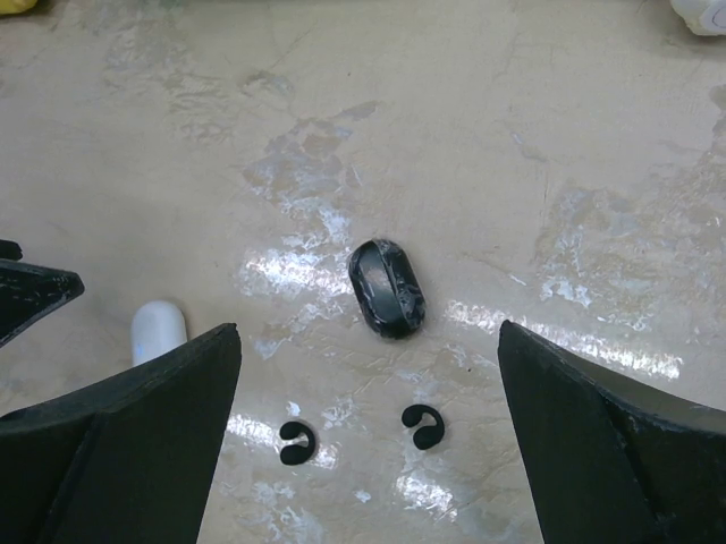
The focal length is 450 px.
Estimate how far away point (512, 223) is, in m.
0.290
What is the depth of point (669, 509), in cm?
6.4
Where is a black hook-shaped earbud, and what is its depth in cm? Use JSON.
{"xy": [429, 435], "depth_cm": 26.3}
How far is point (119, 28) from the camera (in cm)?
41.8
